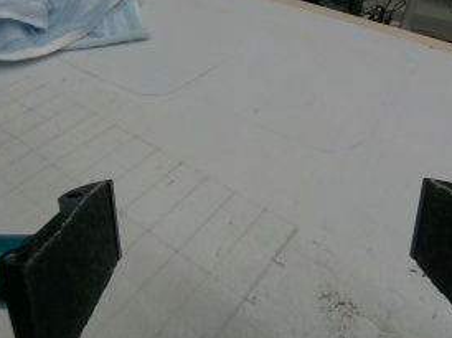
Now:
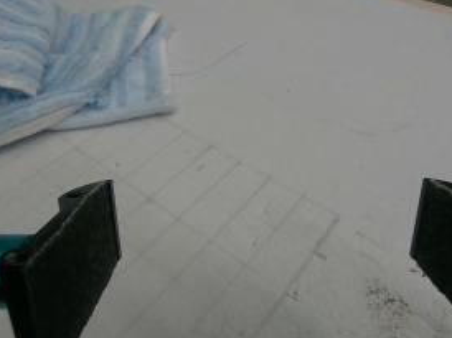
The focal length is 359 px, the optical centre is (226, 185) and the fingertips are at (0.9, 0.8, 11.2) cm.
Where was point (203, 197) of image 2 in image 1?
[172, 210]
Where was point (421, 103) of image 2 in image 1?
[378, 121]
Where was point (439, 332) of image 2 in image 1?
[383, 331]
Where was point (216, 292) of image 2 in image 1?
[181, 298]
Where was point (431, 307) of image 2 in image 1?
[377, 309]
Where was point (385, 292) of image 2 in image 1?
[336, 296]
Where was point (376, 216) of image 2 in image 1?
[332, 227]
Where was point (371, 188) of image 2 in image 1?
[329, 201]
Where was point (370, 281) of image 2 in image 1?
[323, 286]
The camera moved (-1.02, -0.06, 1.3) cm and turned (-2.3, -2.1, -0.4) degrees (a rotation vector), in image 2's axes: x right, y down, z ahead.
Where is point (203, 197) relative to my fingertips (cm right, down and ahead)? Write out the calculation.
In image 1: (172, 210)
Lens distortion: small
With the camera's turn undone = (172, 210) rotated by (2.3, 2.1, 0.4) degrees = (185, 195)
Disparity in x = 185 - 203 = -18 px
Pixels from centre = 185 - 226 = -41 px
Depth = (focal length * move right - pixels from centre * move ahead) / disparity = (359 * (-1.02) - (-41) * 1.3) / (-18) = (-366.18 - (-53.3)) / (-18) = -312.88 / (-18) = 17.4 cm
Right of the camera = (x - centre x) * depth / focal length = (203 - 226) * 17.4 / 359 = -1.1 cm
Down from the camera = (y - centre y) * depth / focal length = (197 - 185) * 17.4 / 359 = 0.6 cm
Offset = (right, down, depth) - fingertips = (-1.1, 0.6, 17.4) - (0.9, 0.8, 11.2) = (-2.0, -0.2, 6.2) cm
If I closed now, would that point be between the fingertips? no
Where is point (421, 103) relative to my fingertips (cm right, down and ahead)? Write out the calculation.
In image 1: (378, 121)
Lens distortion: small
With the camera's turn undone = (378, 121) rotated by (2.3, 2.1, 0.4) degrees = (396, 106)
Disparity in x = 396 - 421 = -25 px
Pixels from centre = 396 - 226 = 170 px
Depth = (focal length * move right - pixels from centre * move ahead) / disparity = (359 * (-1.02) - 170 * 1.3) / (-25) = (-366.18 - 221) / (-25) = -587.18 / (-25) = 23.5 cm
Right of the camera ~ 12.9 cm
Down from the camera ~ -5.5 cm
Offset = (right, down, depth) - fingertips = (12.9, -5.5, 23.5) - (0.9, 0.8, 11.2) = (12.0, -6.3, 12.3) cm
If I closed now, would that point be between the fingertips? no
